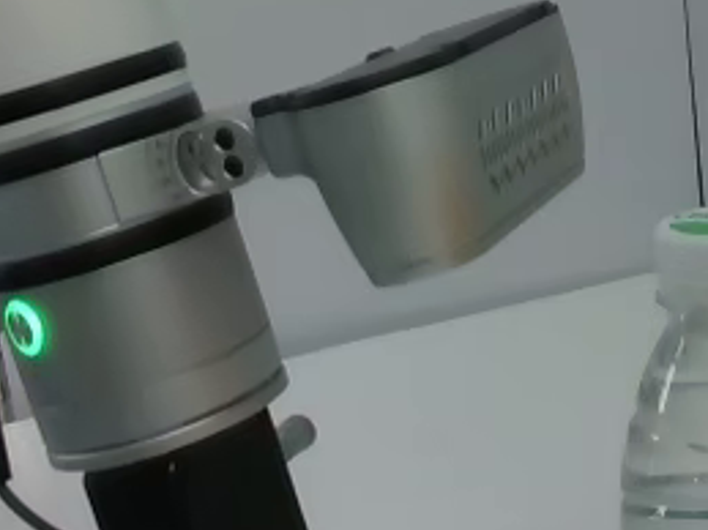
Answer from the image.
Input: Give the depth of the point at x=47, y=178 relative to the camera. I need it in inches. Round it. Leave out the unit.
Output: 13
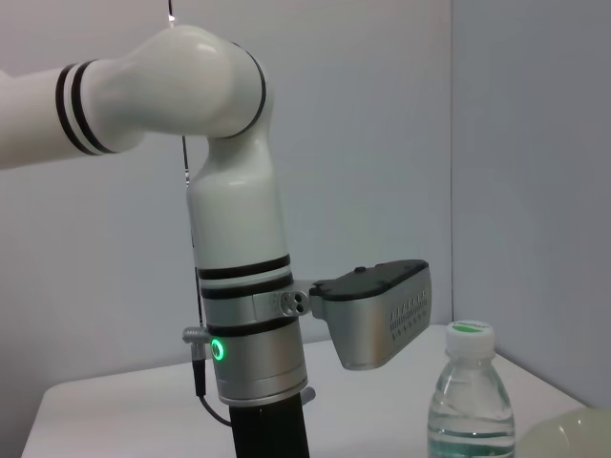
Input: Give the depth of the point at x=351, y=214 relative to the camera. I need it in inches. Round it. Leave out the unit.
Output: 34
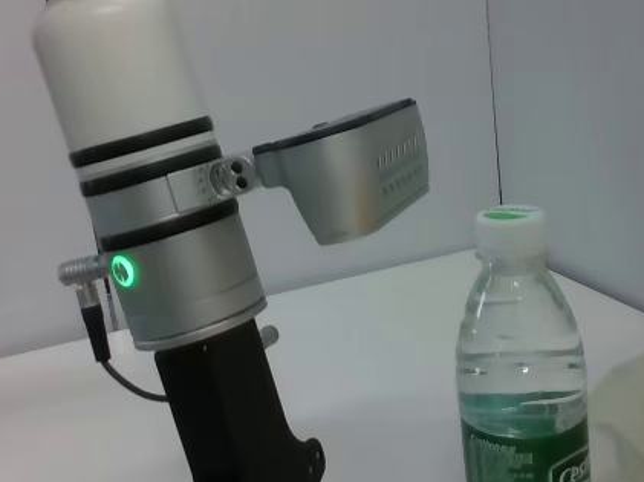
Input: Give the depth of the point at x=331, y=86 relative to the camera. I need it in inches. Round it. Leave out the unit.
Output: 34
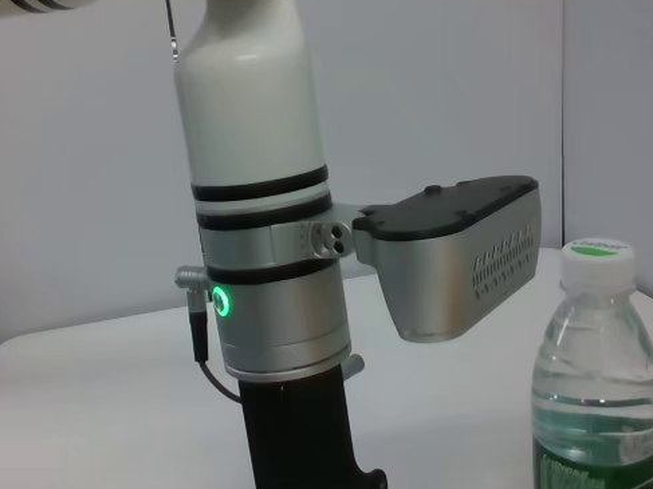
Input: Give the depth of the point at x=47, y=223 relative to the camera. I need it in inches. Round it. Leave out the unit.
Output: 31
